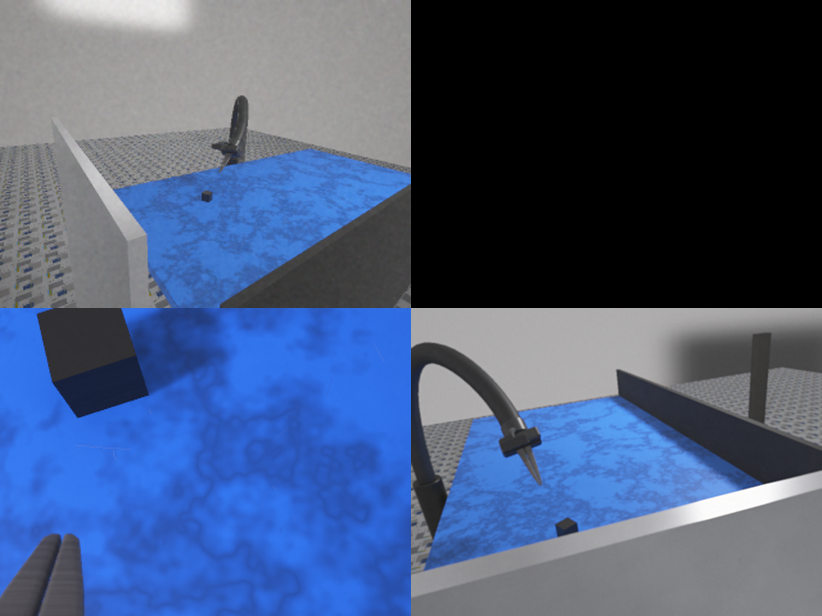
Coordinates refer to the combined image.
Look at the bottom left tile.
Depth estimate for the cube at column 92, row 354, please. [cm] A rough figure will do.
19
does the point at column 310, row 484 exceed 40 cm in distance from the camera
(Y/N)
N
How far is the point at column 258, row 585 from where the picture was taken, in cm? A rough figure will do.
19
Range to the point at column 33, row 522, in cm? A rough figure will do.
21
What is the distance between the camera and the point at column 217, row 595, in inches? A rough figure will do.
8
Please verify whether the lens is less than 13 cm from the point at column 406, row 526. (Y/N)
N
